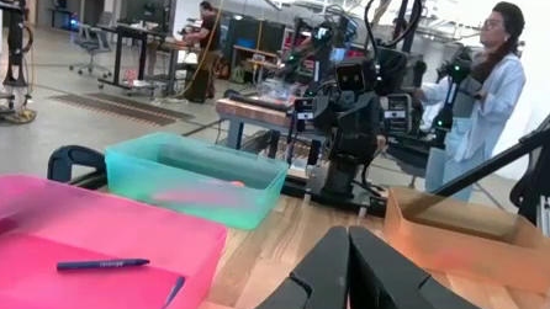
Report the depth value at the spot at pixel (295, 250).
0.558 metres
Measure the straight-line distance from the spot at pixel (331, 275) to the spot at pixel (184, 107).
5.287 metres
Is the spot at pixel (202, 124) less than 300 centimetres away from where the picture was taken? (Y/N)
N
